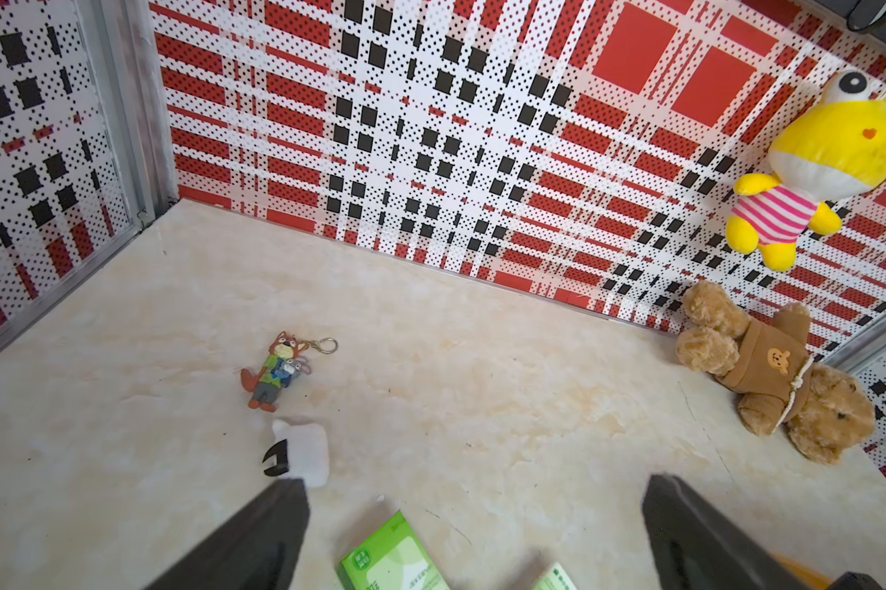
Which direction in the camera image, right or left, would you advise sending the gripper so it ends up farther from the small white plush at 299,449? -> right
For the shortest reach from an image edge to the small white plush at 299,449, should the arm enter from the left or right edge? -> left
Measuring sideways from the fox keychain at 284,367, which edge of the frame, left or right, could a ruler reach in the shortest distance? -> left
